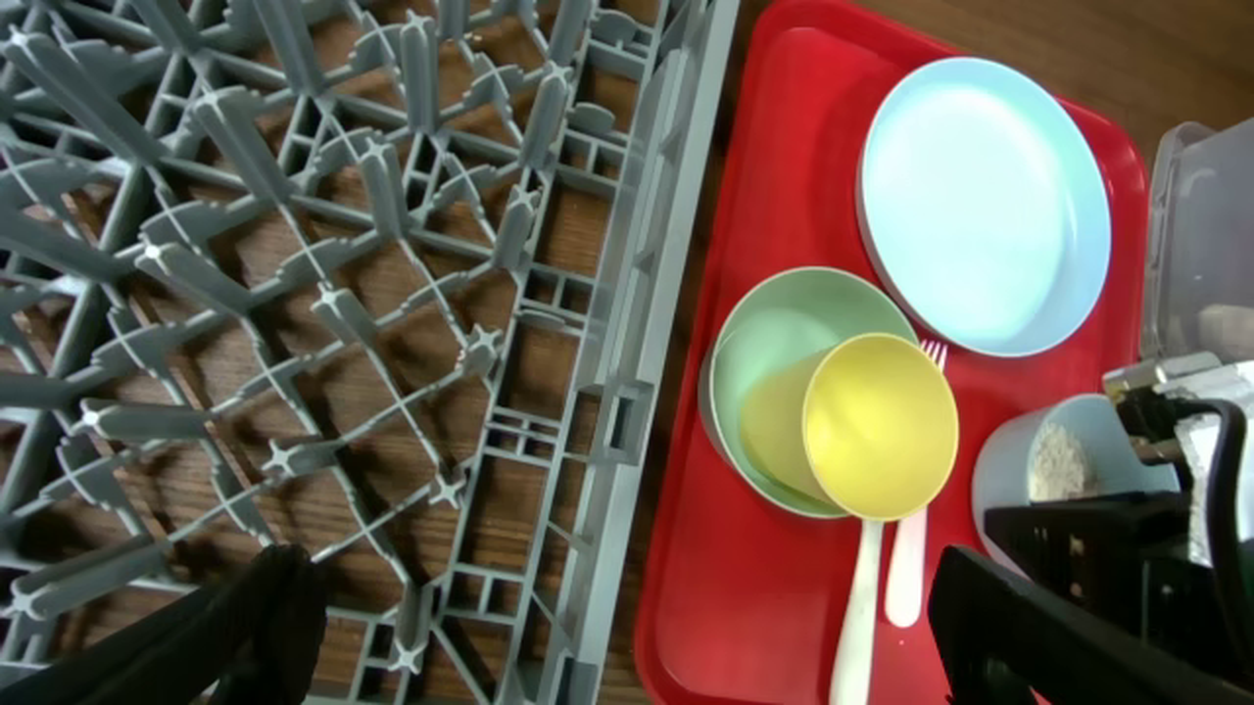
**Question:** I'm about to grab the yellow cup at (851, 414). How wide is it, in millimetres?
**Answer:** 84 mm

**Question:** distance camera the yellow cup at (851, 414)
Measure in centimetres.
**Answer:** 32.0 cm

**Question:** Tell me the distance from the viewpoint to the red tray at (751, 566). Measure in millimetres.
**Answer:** 332 mm

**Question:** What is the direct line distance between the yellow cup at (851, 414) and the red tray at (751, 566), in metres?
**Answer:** 0.095 m

